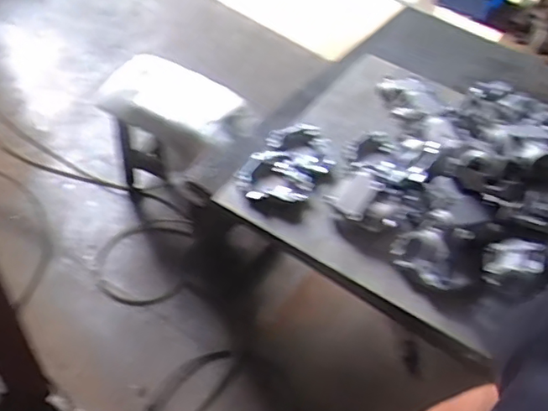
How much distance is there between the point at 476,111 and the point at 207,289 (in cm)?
95.8

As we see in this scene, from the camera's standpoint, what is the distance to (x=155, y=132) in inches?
64.89

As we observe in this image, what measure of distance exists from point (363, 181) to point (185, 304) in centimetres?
67.7

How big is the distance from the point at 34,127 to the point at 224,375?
1.213 metres

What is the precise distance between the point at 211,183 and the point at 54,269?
21.66 inches

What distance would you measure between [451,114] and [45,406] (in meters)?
1.251

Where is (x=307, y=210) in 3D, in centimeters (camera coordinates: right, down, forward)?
(7.8, 1.3, 130.0)

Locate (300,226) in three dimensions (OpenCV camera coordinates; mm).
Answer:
(61, 49, 1274)

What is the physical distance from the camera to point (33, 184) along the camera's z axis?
73.04 inches

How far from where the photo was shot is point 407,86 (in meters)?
1.701

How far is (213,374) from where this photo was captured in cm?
146.2

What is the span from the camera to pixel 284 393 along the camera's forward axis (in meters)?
1.501

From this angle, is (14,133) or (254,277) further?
(14,133)

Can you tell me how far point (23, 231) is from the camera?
172.1 centimetres

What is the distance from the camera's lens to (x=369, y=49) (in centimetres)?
189.6

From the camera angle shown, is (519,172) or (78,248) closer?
(519,172)

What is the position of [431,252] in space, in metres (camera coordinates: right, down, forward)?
(0.331, 0.100, 1.179)

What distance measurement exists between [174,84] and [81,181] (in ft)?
1.734

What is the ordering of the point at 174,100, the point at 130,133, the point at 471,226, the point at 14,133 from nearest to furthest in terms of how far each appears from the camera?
the point at 471,226 < the point at 174,100 < the point at 130,133 < the point at 14,133

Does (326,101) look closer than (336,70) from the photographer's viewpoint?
Yes

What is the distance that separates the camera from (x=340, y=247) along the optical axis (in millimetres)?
1252

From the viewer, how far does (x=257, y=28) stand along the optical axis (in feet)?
9.324

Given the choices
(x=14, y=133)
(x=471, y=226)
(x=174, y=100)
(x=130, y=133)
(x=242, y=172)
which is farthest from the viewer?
(x=14, y=133)
